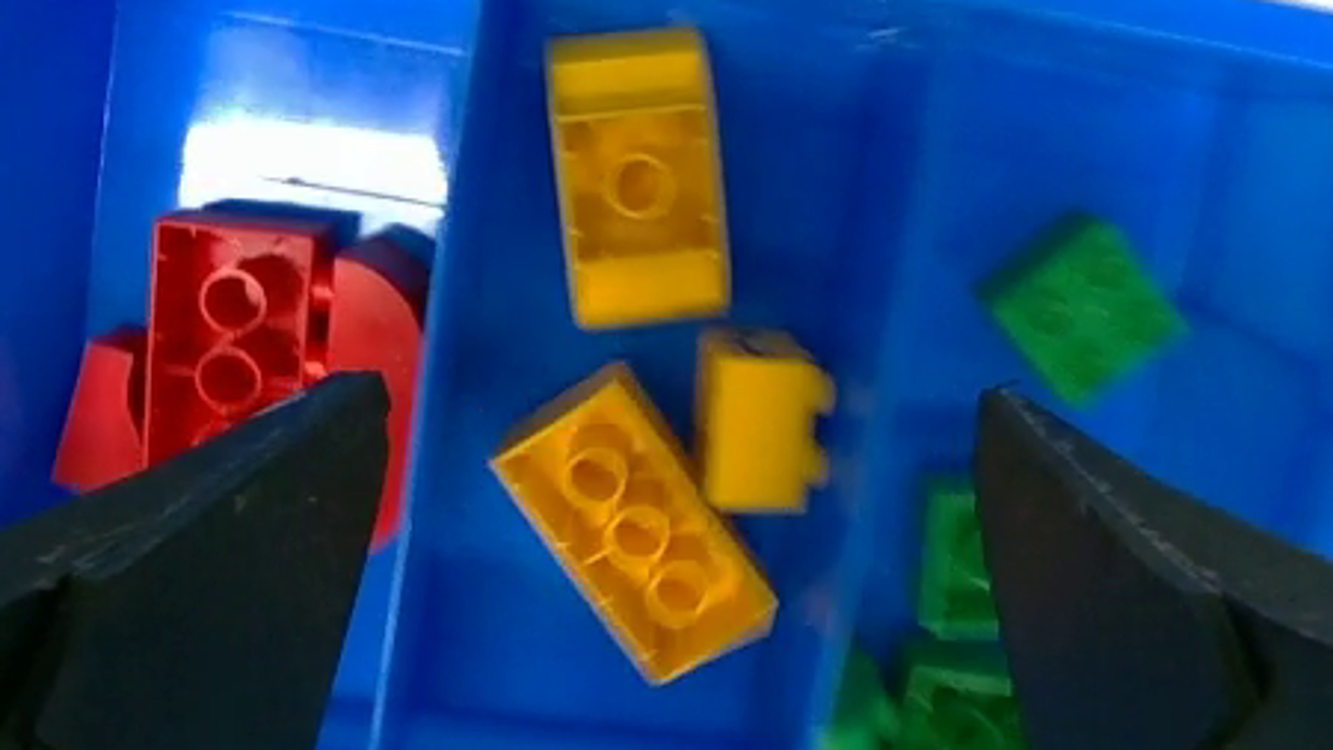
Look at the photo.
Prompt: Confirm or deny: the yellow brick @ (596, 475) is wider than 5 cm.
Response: no

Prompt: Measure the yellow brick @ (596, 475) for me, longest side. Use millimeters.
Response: 65 mm

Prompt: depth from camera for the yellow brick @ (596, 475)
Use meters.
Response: 0.244 m

